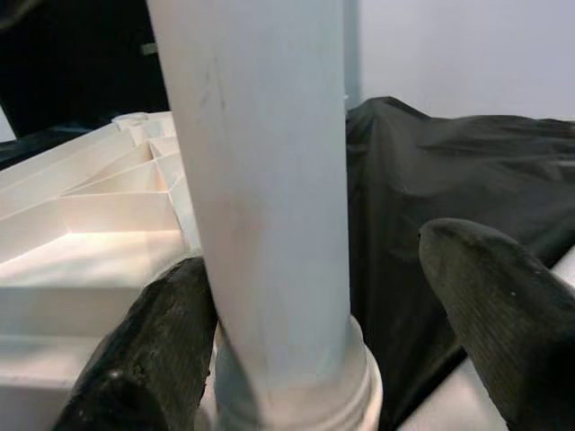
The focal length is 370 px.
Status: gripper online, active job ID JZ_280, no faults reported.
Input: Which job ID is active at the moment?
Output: The active job ID is JZ_280.
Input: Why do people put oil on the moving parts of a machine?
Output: Oil reduces friction, so the parts move smoothly and wear out more slowly.
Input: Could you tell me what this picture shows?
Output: Two dark, ribbed gripper fingers sit either side of a pale upright cylinder, with a white compartmented tray on the left and black sheeting behind.
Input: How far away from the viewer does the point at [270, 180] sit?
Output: Around 0.070 m.
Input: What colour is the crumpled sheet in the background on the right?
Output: The crumpled sheet is black.
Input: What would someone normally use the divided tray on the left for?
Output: It's normally used for keeping small items sorted into separate compartments.
